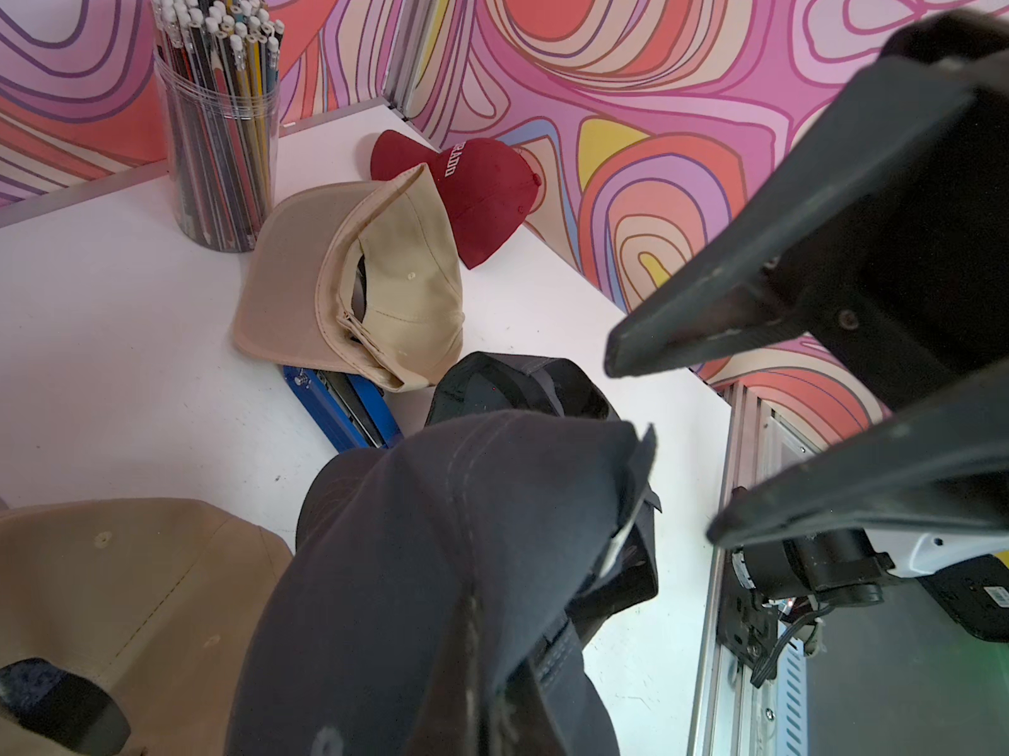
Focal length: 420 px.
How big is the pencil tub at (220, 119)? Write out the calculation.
Actual size: about 16.7 cm
Opposite edges: (216, 50), (216, 249)
Size in pixels = 249 - 50 = 199 px
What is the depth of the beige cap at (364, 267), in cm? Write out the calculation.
Actual size: about 20.3 cm
Opposite edges: (257, 241), (461, 292)
Size in pixels = sqrt((461 - 257)^2 + (292 - 241)^2) = 210 px
Distance = focal length * actual size / size in pixels = 420 * 20.3 / 210 = 40.6 cm
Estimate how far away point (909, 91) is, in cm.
8.9
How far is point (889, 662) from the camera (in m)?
0.513
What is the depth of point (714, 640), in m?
0.425
